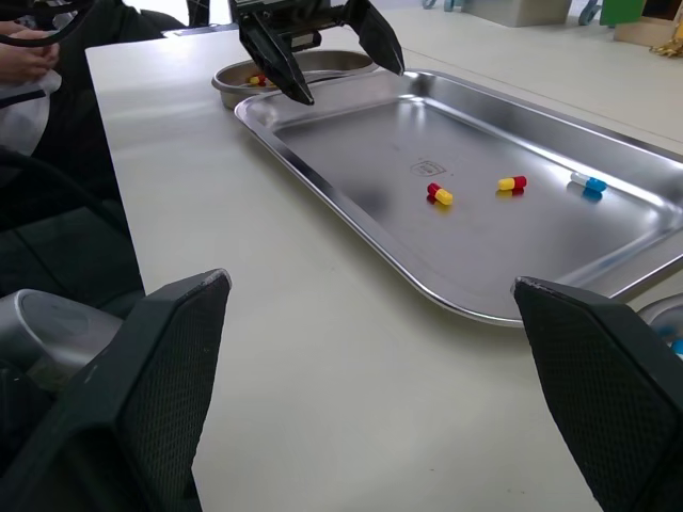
Q: What's the z-distance of the spot at pixel (497, 127) from the camera?
1: 72 centimetres
2: 34 centimetres
A: 2: 34 centimetres
Q: From where this photo was taken, how far away is the spot at pixel (348, 248)?
1: 11 centimetres
2: 22 centimetres
A: 2: 22 centimetres
Q: what depth is the spot at pixel (466, 66) at
1: 33 centimetres
2: 48 centimetres
A: 2: 48 centimetres
Q: Does the spot at pixel (347, 274) or the spot at pixel (159, 161) sit farther from the camera?
1: the spot at pixel (159, 161)
2: the spot at pixel (347, 274)
A: 1: the spot at pixel (159, 161)
